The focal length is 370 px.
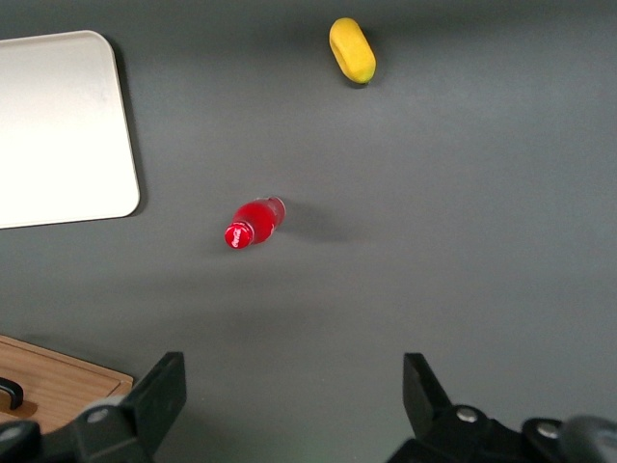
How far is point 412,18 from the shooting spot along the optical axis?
51.2 centimetres

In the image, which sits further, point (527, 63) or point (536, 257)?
point (536, 257)

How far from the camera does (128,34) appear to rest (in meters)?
0.529

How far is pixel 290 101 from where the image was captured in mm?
541

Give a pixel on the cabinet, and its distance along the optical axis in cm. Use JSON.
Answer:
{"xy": [59, 382], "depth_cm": 57.7}

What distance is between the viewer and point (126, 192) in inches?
22.62

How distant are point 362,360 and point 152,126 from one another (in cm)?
49.6

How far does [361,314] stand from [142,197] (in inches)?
15.43

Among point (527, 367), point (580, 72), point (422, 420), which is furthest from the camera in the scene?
point (527, 367)

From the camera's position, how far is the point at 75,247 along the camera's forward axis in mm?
595

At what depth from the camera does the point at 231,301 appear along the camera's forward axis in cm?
60.4

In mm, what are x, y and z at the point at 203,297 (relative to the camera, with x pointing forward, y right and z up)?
(604, -177, -107)

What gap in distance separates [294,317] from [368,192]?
0.235 metres

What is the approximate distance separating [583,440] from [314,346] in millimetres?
548

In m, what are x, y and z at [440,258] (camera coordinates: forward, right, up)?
(0.579, 0.198, -0.041)

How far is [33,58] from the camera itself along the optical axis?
538 millimetres

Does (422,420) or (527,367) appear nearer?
(422,420)

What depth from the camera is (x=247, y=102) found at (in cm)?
54.4
